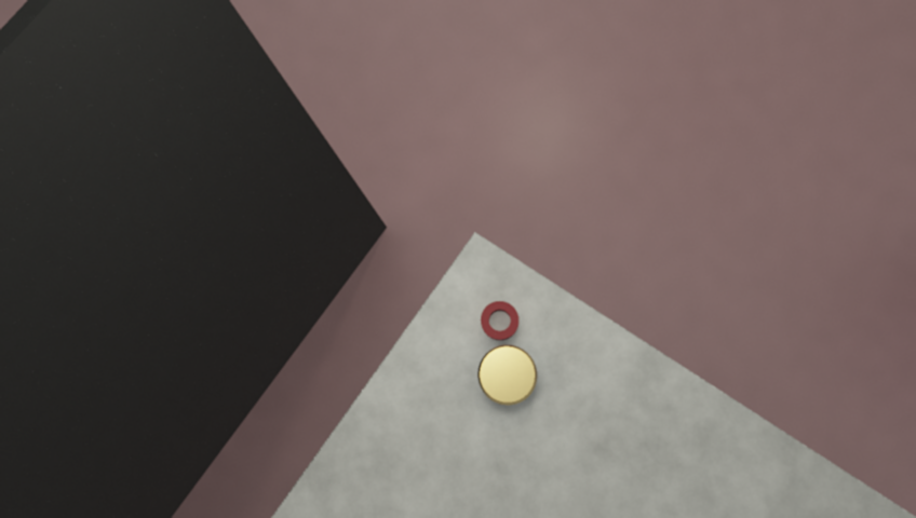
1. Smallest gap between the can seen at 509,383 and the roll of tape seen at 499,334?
~0.9 centimetres
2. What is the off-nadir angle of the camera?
~15°
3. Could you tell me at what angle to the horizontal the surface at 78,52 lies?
~90°
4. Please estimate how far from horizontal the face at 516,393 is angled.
~1°
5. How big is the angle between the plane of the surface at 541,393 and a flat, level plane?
~0°
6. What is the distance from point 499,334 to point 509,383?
~7.5 centimetres
